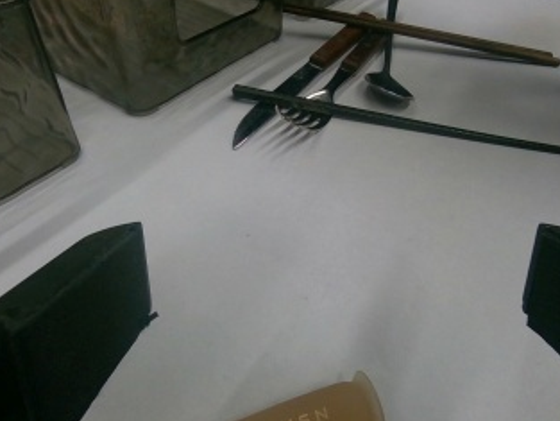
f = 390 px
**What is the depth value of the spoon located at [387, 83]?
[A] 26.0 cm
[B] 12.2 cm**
A

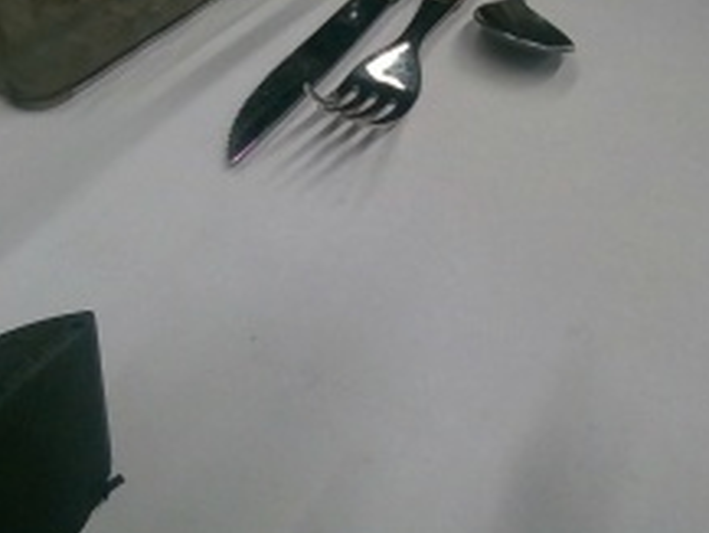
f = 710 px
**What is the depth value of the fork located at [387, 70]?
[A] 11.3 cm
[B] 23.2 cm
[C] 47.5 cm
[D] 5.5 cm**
B

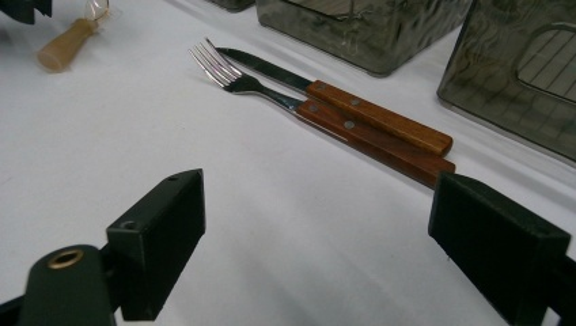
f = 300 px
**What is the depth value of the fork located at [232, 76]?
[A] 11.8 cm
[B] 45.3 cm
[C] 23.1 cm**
C

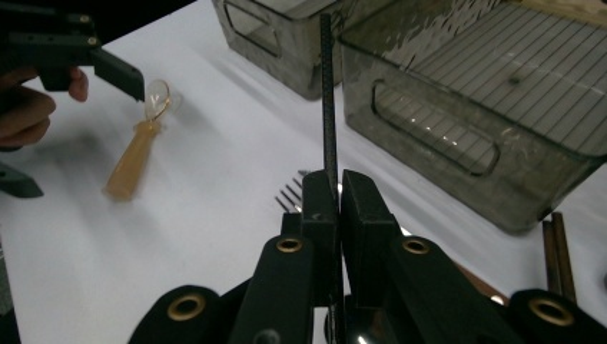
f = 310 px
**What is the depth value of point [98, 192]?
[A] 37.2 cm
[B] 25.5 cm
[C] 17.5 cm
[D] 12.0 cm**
B

